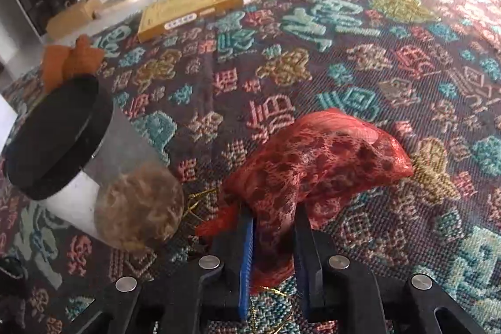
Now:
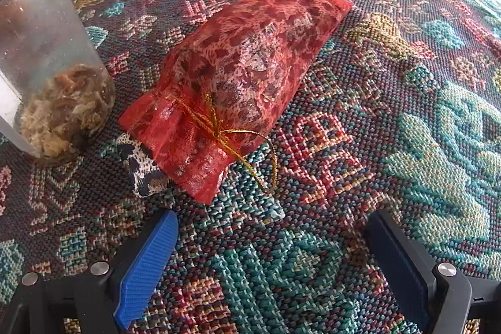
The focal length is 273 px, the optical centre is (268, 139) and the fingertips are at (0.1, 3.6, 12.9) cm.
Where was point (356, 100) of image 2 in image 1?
[382, 249]
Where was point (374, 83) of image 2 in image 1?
[402, 232]
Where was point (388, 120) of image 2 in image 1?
[403, 271]
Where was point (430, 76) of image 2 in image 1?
[458, 223]
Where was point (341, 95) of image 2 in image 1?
[370, 244]
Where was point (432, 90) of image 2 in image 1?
[454, 240]
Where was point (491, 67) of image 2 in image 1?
out of view
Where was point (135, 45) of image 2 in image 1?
[202, 151]
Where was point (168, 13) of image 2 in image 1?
[234, 114]
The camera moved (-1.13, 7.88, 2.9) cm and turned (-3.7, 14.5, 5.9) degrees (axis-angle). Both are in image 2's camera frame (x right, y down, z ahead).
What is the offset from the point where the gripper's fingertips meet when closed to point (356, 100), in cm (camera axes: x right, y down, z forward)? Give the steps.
Match in image 1: (382, 249)
Lens distortion: too large to triangulate
Estimated depth ≈ 15.0 cm
Right of the camera ≈ 5.1 cm
Down from the camera ≈ -2.2 cm
From the fingertips = (right, down, depth) − fingertips = (5.1, -2.2, 15.0) − (0.1, 3.6, 12.9) = (5.0, -5.8, 2.1) cm
Between the fingers? no
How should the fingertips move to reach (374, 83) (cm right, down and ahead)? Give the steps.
Match in image 1: (402, 232)
Lens distortion: too large to triangulate
Estimated depth ≈ 15.5 cm
Right of the camera ≈ 6.4 cm
Down from the camera ≈ -3.4 cm
From the fingertips = (right, down, depth) − fingertips = (6.4, -3.4, 15.5) − (0.1, 3.6, 12.9) = (6.3, -7.0, 2.6) cm
Between the fingers? no
